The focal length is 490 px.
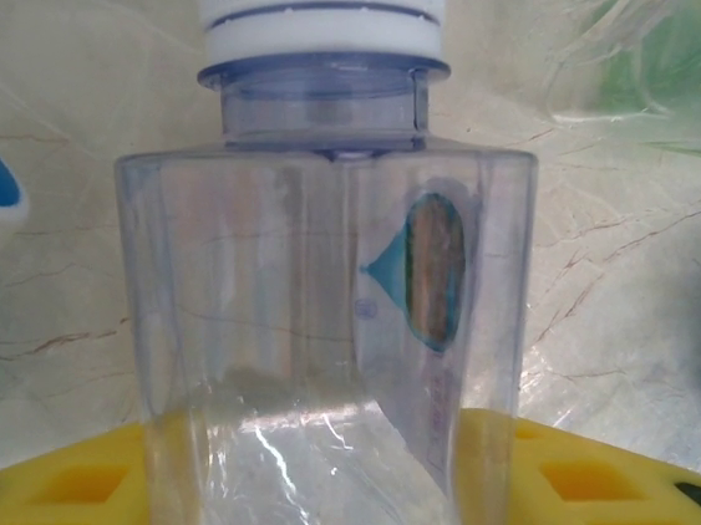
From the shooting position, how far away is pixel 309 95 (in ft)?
0.216

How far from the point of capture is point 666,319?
0.126m

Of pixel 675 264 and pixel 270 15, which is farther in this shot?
pixel 675 264

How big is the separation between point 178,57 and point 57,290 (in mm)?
51

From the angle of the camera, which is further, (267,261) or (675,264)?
(675,264)

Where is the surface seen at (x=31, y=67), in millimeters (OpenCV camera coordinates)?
(-58, -35, 84)

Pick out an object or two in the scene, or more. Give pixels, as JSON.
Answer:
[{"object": "clear bottle", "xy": [321, 325]}]

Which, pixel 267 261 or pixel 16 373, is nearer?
pixel 267 261

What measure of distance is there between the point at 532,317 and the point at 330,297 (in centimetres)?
7.0

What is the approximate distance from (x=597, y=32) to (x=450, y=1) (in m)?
0.034

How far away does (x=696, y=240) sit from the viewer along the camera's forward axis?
12.3 centimetres

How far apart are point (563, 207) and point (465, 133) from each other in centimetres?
3.0

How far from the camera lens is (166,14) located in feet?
0.287

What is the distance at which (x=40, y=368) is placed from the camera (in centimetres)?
9.6

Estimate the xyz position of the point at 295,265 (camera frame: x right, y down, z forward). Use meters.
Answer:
(-0.007, 0.000, 0.064)

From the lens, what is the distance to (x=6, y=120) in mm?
85

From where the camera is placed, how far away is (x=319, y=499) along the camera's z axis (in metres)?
0.068

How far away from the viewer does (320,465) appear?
0.068 metres
